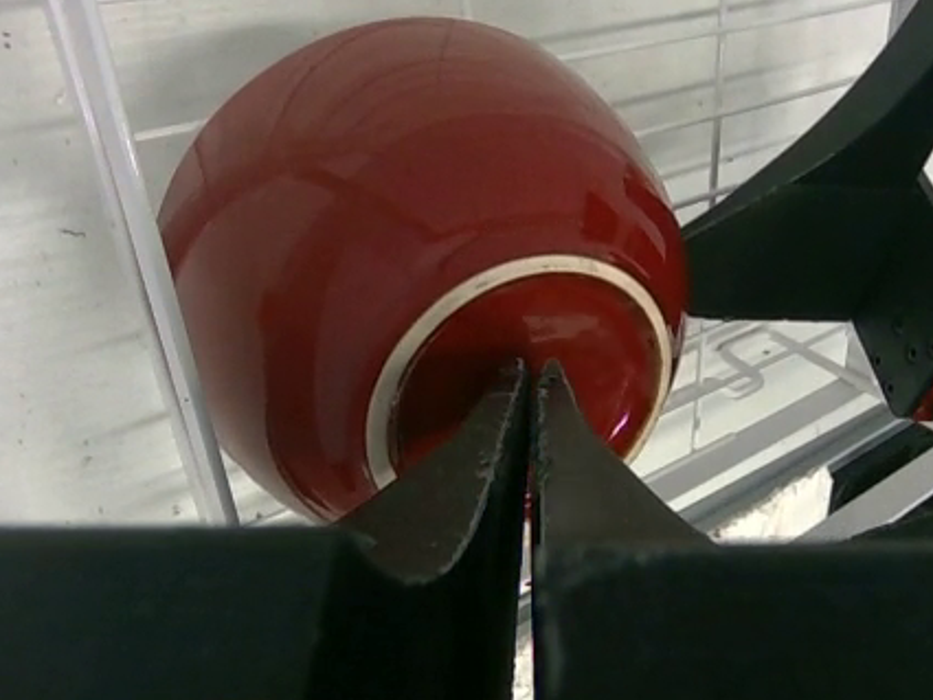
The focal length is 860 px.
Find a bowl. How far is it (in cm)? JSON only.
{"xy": [361, 218], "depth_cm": 14.4}
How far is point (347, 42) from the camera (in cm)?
16.7
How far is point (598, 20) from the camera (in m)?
0.277
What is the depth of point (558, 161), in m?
0.154
